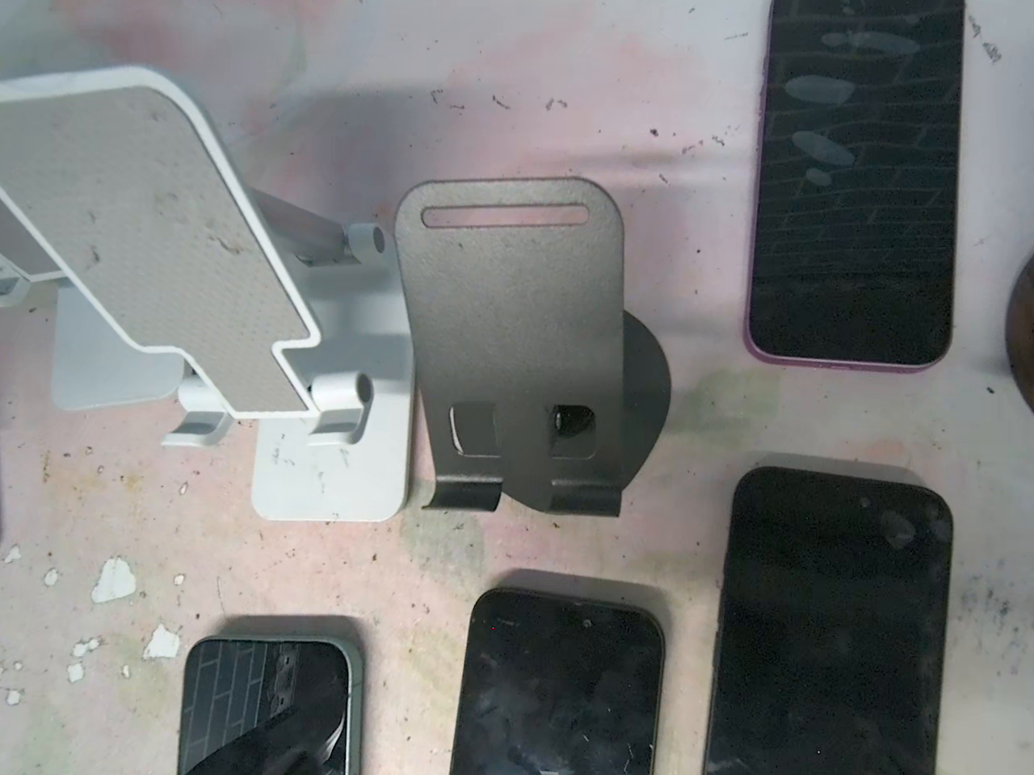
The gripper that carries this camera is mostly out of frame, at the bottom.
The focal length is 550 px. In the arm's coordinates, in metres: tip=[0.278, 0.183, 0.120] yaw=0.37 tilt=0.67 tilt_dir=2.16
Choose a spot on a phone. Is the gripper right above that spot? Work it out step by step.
Phone: at (867, 40)
Where the gripper would land: (623, 668)
Gap right in the picture ≈ 0.099 m
Gap up in the picture ≈ 0.220 m
Picture right, in the arm's axes = (cos(yaw), sin(yaw)) = (cos(0.37), sin(0.37)) = (0.932, 0.362)
Picture up, in the arm's axes = (-sin(yaw), cos(yaw)) = (-0.362, 0.932)
Move = gap right × picture right + gap up × picture up = 0.099 × (0.932, 0.362) + 0.220 × (-0.362, 0.932) = (0.013, 0.241) m
New position = tip + move = (0.278, 0.183) + (0.013, 0.241) = (0.291, 0.424) m
Length of the move = √(0.013² + 0.241²) = 0.241 m
Lined up (within 0.02 m)? 0.241 ≥ 0.02, so no
